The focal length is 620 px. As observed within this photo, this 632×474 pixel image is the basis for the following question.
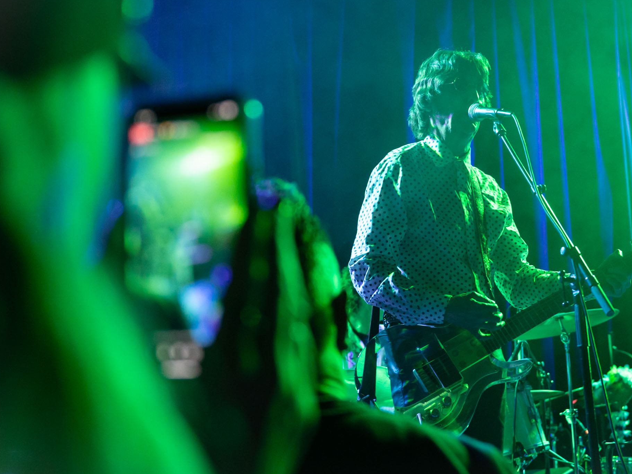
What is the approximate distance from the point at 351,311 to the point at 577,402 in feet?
5.08

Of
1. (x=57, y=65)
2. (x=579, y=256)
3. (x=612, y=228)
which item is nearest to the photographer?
(x=57, y=65)

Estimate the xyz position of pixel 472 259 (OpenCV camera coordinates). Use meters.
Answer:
(0.54, 0.08, 2.12)

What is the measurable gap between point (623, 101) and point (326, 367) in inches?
187

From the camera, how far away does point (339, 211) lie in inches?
159

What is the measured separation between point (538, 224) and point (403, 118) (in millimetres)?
1210

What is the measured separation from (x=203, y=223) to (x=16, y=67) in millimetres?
320

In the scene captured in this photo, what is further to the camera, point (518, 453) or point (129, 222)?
point (518, 453)

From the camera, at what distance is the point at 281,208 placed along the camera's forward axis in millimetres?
781

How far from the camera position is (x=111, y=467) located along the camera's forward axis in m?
0.60

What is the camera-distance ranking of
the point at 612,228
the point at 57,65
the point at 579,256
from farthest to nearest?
the point at 612,228, the point at 579,256, the point at 57,65

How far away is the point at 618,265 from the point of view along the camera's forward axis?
2.08 meters

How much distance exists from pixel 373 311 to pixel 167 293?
148 cm

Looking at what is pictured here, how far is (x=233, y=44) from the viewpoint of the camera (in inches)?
168

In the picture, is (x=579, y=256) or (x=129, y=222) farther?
(x=579, y=256)

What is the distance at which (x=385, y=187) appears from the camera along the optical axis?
6.92 feet

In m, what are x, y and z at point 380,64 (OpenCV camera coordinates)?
(0.45, -1.20, 4.26)

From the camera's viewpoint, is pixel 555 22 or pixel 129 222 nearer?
pixel 129 222

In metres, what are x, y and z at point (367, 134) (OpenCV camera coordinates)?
(0.35, -0.69, 4.13)

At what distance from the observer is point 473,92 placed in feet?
7.51

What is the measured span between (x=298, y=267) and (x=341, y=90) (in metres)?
3.57

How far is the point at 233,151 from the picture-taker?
5.60 ft

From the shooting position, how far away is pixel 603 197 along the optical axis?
14.8ft
